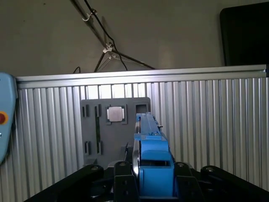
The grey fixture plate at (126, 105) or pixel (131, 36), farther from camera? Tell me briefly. I'd go with pixel (131, 36).
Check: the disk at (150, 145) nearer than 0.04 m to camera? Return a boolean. False
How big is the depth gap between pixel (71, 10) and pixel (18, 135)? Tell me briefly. About 0.77 m.
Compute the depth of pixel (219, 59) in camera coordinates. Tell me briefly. About 1.27 m from the camera.
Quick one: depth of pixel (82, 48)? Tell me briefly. It's 1.27 m away.
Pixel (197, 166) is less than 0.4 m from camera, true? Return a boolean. False
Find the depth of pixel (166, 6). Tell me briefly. Pixel (166, 6) sits about 1.26 m away.
